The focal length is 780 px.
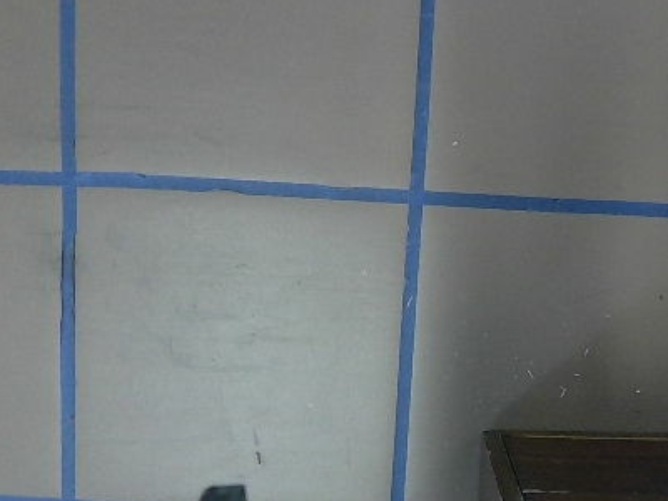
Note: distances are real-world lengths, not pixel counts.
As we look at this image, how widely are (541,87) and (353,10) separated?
0.451 ft

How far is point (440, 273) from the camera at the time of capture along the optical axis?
54.5 cm

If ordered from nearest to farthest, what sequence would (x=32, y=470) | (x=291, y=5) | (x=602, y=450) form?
1. (x=602, y=450)
2. (x=291, y=5)
3. (x=32, y=470)

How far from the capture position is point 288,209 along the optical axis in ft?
1.813

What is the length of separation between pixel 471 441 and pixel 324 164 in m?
0.223

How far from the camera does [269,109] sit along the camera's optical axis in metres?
0.549

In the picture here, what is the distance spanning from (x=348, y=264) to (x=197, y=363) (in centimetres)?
12.9

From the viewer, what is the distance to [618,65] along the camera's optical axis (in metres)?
0.522

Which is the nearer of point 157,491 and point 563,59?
point 563,59

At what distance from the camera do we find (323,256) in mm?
552

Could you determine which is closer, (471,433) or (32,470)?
(471,433)

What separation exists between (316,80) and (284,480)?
28.4 centimetres

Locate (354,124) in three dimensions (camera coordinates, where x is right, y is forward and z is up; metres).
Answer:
(0.015, 0.544, 0.086)

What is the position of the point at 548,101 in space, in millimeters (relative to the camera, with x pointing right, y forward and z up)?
(147, 529, 103)

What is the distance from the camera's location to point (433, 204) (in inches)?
21.34

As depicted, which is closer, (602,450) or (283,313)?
(602,450)

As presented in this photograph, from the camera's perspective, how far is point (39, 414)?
581mm

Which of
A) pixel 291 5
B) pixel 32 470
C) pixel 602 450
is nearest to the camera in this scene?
pixel 602 450

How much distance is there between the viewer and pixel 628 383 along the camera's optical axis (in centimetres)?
53.5

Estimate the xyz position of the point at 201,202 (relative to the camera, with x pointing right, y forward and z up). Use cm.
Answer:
(-9.1, 55.8, 3.2)

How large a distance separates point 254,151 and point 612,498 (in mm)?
324

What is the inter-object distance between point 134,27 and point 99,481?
321mm

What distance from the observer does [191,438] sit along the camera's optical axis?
57.2 centimetres
